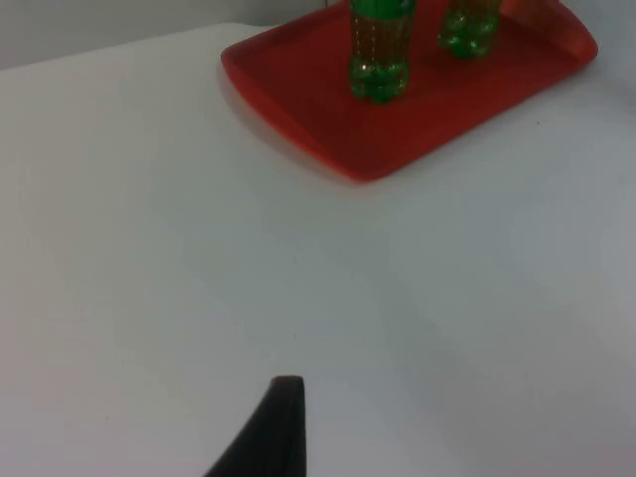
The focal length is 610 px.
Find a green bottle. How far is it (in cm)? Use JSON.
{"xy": [381, 22], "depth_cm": 56.2}
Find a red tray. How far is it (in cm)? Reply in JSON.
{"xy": [288, 70], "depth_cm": 67.2}
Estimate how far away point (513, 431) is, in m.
0.411
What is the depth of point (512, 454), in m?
0.401
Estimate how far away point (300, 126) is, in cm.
57.7
